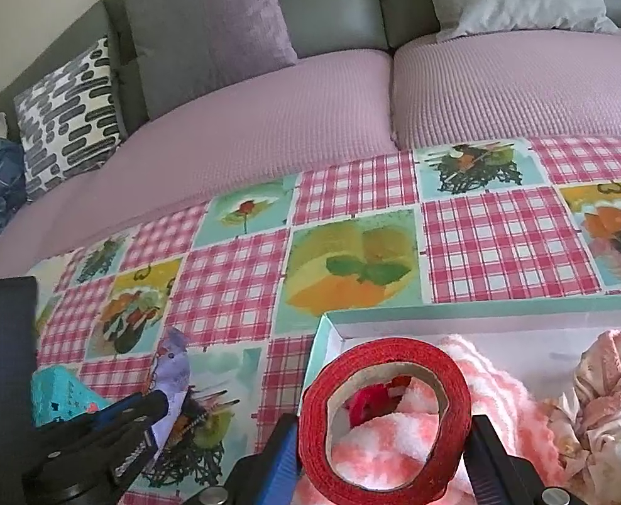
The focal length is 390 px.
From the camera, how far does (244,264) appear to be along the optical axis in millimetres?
364

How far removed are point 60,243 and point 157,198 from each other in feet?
0.933

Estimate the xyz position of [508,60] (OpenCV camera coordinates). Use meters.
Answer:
(0.299, -0.331, 0.518)

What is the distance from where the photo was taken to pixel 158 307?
1.222 ft

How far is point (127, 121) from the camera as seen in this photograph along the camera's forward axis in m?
1.044

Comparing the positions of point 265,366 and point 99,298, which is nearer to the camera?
point 265,366

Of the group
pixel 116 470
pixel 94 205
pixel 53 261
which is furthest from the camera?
pixel 94 205

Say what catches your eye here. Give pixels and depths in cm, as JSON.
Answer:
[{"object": "packet", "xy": [172, 375], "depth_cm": 25.3}, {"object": "crumpled pink fabric", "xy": [606, 412], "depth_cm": 12.8}, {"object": "teal-rimmed tray", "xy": [530, 305], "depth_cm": 19.6}, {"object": "red tape roll", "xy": [383, 431], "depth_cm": 13.4}]

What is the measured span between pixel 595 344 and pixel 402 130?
0.411 m

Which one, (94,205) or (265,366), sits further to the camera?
(94,205)

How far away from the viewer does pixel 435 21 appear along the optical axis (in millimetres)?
758

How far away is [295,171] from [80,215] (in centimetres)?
51.2

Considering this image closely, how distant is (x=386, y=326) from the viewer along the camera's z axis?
23.9cm

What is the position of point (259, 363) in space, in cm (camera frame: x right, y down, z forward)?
(-3.9, 8.1, 27.7)

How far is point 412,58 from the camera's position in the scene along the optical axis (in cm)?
68.2

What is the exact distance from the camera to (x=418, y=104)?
514mm

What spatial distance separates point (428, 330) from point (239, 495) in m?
0.182

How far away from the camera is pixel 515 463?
7.1 cm
